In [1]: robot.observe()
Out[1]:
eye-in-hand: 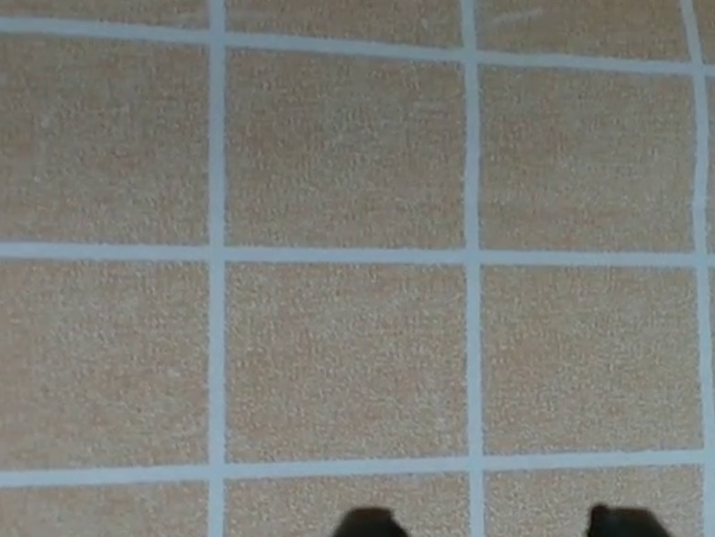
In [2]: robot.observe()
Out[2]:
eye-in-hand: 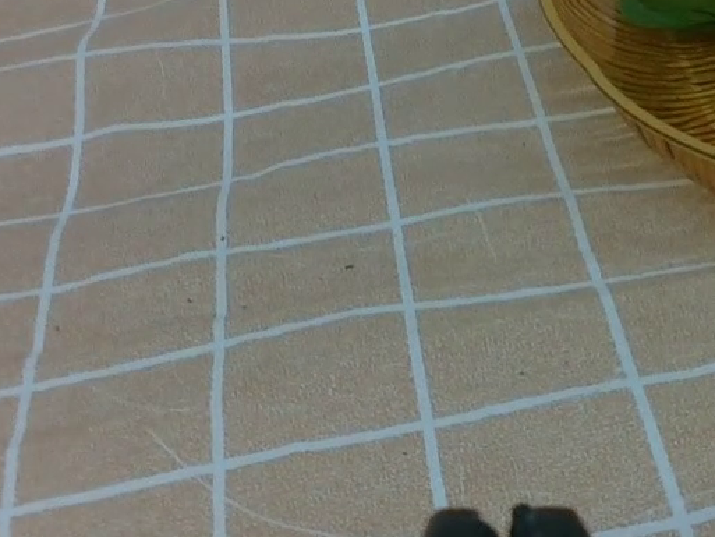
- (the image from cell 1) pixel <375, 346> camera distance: 24.6 cm
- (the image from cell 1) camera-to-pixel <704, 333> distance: 25.9 cm
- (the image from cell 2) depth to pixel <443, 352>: 31.2 cm
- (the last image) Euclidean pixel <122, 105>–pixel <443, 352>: 16.9 cm
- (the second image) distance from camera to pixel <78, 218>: 38.1 cm
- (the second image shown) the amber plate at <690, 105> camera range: 36.3 cm
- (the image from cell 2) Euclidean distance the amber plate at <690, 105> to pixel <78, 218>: 18.3 cm
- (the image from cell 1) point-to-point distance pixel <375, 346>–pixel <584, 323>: 4.4 cm
